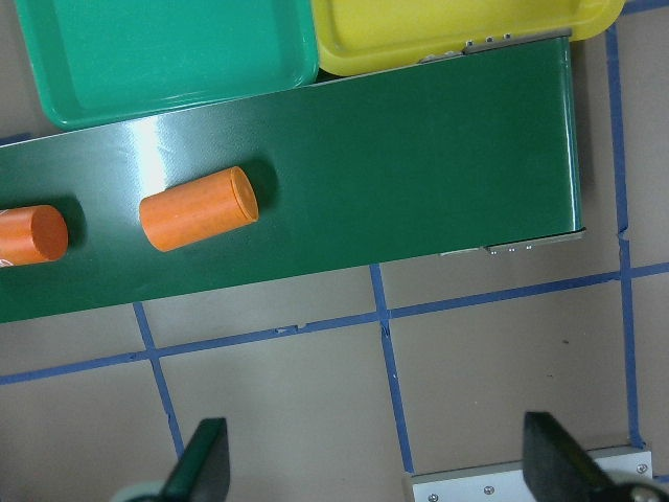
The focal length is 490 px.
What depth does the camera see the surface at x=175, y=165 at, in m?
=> 0.397
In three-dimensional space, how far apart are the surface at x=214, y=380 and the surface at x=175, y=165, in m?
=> 0.239
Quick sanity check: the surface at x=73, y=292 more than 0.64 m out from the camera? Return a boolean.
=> False
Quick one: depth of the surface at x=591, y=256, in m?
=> 0.468
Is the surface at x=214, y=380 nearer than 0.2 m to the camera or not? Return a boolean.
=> False
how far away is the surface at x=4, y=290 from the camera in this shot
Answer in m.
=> 0.425
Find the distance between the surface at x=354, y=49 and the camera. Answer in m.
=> 0.427
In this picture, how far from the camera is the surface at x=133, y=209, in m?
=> 0.406
